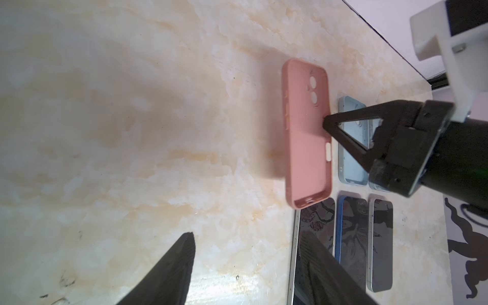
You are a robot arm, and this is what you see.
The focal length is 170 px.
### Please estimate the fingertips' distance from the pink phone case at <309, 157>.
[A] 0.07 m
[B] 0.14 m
B

